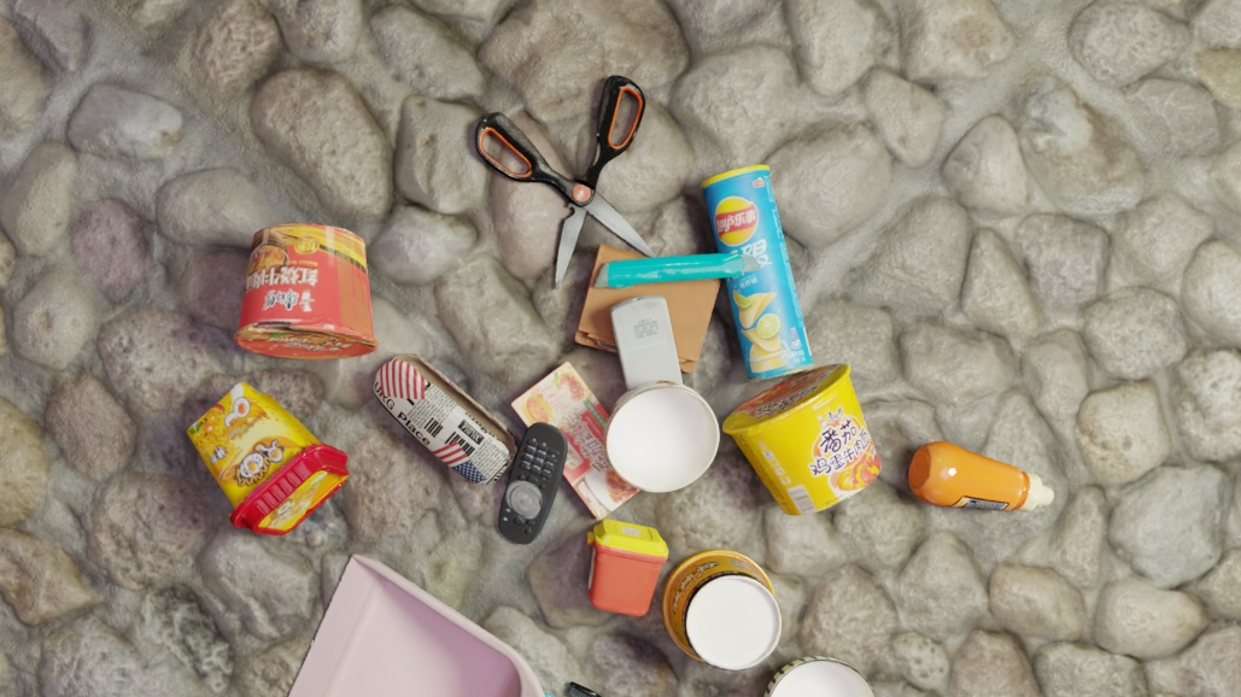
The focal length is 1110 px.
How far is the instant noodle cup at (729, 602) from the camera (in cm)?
110.7
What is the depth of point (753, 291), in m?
1.090
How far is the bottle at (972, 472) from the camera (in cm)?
114.3
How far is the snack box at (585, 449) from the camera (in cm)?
114.5
